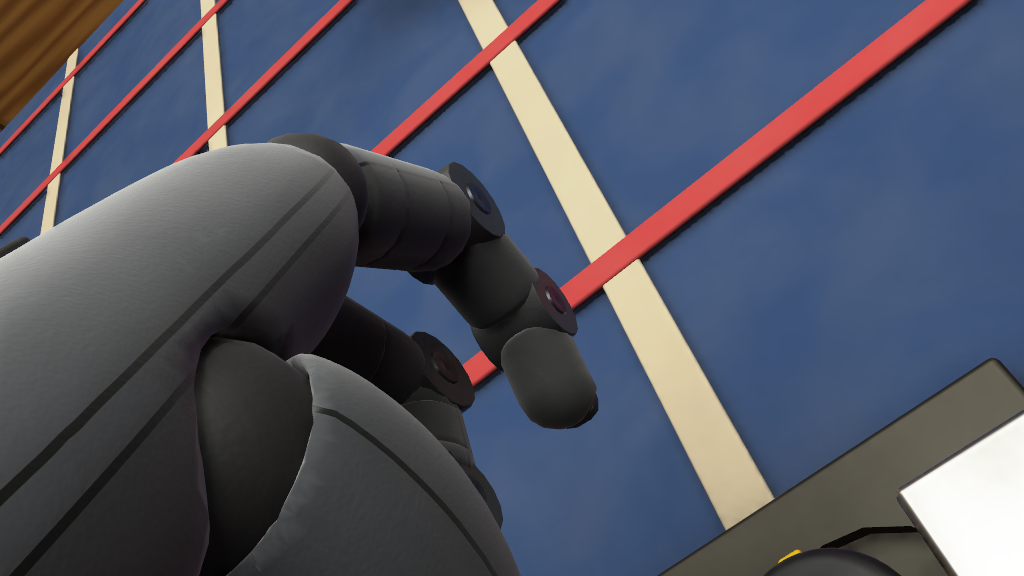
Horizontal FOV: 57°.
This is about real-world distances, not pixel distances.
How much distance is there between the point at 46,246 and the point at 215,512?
0.030m

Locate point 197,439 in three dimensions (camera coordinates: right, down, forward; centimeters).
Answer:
(-2.6, 1.3, 8.0)

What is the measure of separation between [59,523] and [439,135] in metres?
0.390

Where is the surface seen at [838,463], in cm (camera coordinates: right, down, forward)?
(8.1, 4.4, 23.6)

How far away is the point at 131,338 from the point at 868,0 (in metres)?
0.299

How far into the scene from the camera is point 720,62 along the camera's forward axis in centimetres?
34.8

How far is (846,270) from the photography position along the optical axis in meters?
0.273

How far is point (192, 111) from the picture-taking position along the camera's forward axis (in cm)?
65.8

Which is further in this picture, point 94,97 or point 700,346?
point 94,97

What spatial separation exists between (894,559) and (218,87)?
547mm

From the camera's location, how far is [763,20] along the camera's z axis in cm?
34.4

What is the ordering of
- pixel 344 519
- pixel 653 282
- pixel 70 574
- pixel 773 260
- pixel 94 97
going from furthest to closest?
pixel 94 97, pixel 653 282, pixel 773 260, pixel 344 519, pixel 70 574

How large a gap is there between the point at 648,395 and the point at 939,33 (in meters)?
0.143

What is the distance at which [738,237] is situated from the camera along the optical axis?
0.996 ft

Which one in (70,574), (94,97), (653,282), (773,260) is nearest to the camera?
(70,574)

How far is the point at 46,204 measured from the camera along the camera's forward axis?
75.2 centimetres

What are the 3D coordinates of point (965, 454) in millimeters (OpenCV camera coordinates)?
(90, 33, 188)

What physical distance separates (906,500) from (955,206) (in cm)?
10.5

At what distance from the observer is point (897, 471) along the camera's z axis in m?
0.226

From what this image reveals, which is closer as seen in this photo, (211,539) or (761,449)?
(211,539)

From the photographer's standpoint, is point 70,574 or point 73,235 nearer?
point 70,574

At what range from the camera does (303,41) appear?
585mm

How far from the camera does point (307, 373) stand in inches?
3.76
